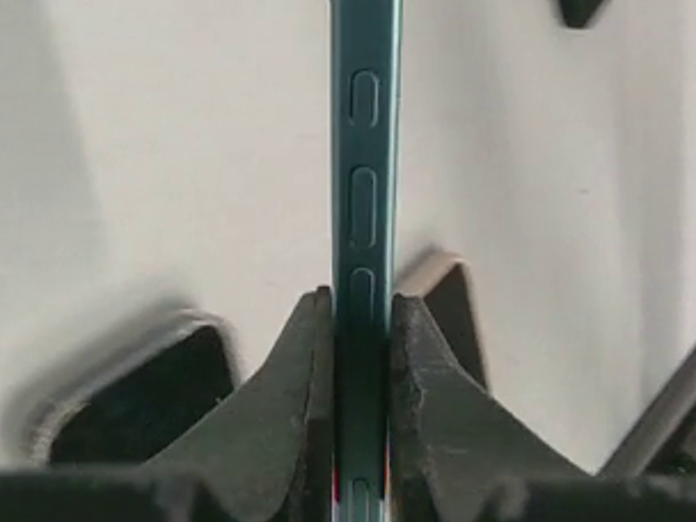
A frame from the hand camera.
the point at <152, 165> or the point at <628, 298> in front:
The point at <152, 165>.
the point at <310, 184> or the point at <665, 223> in front:
The point at <310, 184>.
the point at <669, 298> or the point at <163, 275> in front:
The point at <163, 275>.
the point at <225, 484> distance from lens:
75 millimetres.
line length the point at <225, 484> to the point at <628, 298>:
559 millimetres.
the point at <665, 223>–the point at <152, 165> distance:
459 millimetres.
